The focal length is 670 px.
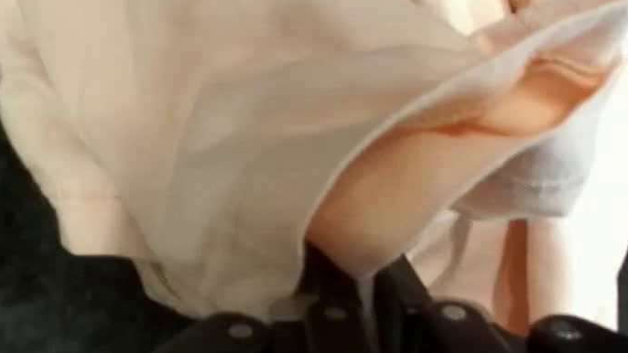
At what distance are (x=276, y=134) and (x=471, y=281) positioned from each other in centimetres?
8.4

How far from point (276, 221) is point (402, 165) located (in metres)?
0.028

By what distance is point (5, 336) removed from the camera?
200 mm

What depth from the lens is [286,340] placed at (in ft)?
0.412

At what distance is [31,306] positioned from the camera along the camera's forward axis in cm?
20.1

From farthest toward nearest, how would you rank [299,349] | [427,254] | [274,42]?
[427,254]
[274,42]
[299,349]

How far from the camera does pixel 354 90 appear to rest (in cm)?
13.6

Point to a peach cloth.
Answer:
(196, 61)

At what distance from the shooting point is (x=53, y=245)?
0.659ft

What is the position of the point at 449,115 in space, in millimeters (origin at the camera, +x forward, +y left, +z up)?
(140, -27, 12)

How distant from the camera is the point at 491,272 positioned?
19.3cm

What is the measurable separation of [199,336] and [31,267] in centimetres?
10.8

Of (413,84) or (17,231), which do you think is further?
(17,231)

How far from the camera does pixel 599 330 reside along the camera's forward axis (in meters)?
0.126

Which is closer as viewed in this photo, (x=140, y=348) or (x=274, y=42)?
(x=274, y=42)

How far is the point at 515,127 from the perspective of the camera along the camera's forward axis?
0.142m

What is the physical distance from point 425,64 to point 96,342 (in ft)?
0.461

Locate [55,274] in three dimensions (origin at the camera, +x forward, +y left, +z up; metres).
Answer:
(0.202, 0.081, -0.031)
